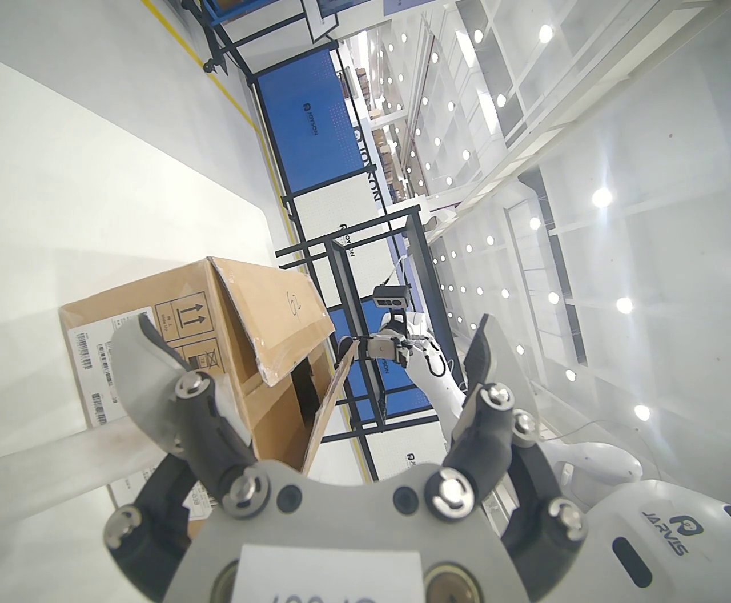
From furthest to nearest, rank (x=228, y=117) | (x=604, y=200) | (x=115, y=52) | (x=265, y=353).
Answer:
(x=604, y=200), (x=228, y=117), (x=115, y=52), (x=265, y=353)

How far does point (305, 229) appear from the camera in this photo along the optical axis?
10.770 ft

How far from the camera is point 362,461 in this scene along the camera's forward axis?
3.18 m

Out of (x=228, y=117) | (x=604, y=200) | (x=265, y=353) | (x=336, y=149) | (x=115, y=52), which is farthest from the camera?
(x=604, y=200)

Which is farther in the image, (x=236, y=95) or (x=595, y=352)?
(x=595, y=352)

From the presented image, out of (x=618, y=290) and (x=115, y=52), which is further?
(x=618, y=290)

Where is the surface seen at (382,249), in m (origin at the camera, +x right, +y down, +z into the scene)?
(0.389, -0.653, 3.158)

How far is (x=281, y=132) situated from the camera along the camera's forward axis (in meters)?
3.21

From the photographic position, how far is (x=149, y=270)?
352mm

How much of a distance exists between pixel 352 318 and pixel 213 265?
839 mm

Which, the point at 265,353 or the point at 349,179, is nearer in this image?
the point at 265,353

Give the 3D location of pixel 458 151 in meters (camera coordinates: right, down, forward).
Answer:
(2.115, -3.012, 5.189)

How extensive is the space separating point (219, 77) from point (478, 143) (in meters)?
4.29

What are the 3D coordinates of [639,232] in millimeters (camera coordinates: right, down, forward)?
(4345, -1103, 3781)

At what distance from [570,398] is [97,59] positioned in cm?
707.6

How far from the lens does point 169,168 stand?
0.44m

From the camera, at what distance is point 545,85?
3774 millimetres

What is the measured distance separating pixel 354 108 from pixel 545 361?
18.009ft

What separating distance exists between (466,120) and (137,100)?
5117 millimetres

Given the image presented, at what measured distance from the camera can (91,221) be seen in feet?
0.94

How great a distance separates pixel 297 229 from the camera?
3.33 m

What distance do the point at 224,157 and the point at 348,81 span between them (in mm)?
1914

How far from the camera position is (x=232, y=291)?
8.84 inches
